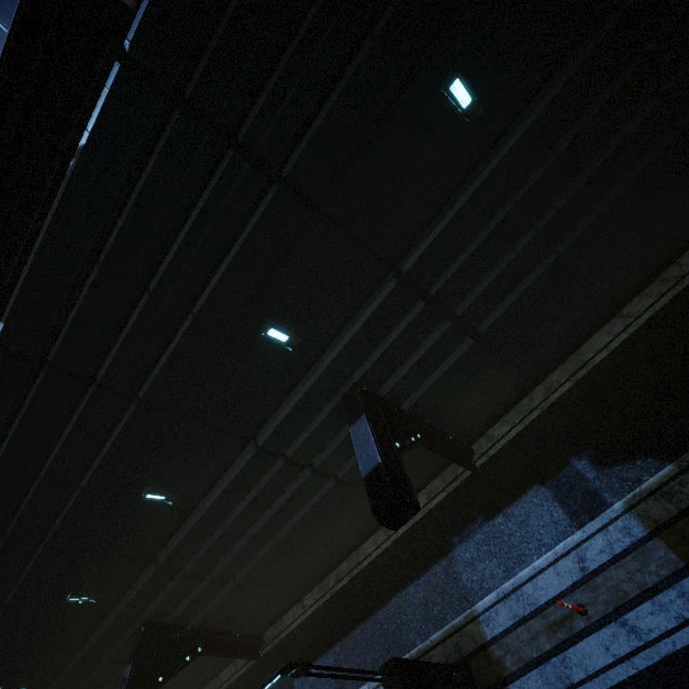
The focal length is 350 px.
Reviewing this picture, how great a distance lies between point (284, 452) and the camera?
997 centimetres

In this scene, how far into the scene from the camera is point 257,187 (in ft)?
21.4

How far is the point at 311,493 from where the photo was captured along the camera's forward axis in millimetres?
10945

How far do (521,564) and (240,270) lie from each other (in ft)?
31.2

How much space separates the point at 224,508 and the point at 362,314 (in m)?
7.24

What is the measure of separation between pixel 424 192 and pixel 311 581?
47.1ft

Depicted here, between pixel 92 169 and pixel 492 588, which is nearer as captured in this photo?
pixel 92 169

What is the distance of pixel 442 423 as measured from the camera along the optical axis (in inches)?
423

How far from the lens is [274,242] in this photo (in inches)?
278

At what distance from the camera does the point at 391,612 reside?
10641 millimetres

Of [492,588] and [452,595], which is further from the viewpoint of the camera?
[452,595]

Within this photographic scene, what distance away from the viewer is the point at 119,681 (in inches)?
572

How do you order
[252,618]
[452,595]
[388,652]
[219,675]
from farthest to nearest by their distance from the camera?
[219,675] > [252,618] > [388,652] > [452,595]

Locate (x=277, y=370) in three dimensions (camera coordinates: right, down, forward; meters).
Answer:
(-1.67, 0.66, 8.79)

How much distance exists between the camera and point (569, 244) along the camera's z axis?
27.0ft

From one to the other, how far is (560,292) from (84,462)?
1291cm

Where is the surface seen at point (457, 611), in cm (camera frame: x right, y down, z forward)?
(296, 697, 917)

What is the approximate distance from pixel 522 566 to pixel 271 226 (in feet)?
31.9

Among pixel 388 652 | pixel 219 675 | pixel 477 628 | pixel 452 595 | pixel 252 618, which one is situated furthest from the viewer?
pixel 219 675

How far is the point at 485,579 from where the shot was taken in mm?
9012

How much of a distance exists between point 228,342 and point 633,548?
378 inches

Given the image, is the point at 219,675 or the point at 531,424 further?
the point at 219,675

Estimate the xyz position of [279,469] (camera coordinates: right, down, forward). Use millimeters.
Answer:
(-1875, 3625, 10192)
